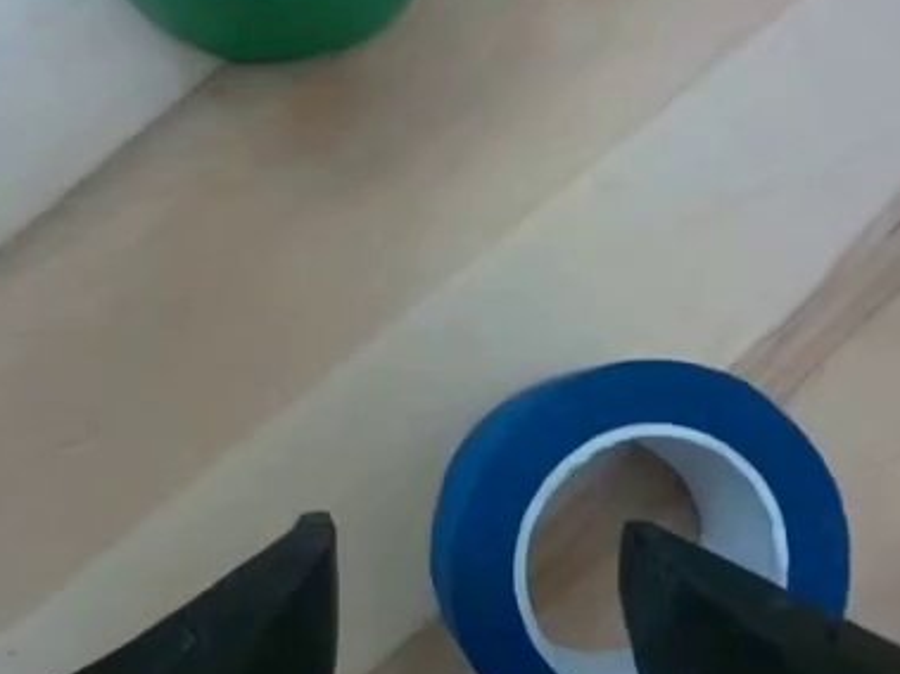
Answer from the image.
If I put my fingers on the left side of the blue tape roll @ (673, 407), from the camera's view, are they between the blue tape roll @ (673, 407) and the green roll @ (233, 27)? yes
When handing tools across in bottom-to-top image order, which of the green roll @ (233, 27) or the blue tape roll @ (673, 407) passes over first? the blue tape roll
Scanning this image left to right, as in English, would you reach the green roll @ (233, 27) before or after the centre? before
